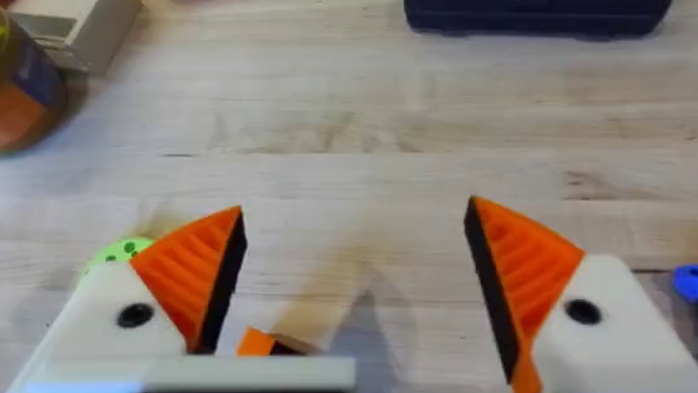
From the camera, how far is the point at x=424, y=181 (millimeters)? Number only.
412
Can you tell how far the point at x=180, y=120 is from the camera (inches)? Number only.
18.9
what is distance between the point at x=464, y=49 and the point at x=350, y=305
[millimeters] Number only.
273
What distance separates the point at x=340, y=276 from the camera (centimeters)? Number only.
38.9
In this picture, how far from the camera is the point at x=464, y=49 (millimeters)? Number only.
463
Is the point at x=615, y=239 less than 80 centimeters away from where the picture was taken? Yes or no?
Yes
